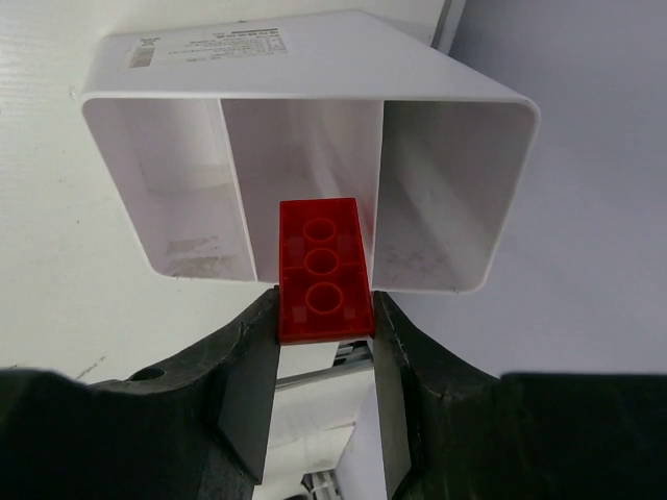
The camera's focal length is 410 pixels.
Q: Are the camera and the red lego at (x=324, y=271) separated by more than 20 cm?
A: No.
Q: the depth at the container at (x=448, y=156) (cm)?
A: Around 19 cm.
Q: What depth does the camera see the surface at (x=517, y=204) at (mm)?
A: Around 257 mm.
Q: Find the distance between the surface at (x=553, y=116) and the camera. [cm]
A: Around 23 cm.
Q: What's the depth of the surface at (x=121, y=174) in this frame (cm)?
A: Around 17 cm.
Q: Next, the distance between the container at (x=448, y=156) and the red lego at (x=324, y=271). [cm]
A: Around 9 cm.
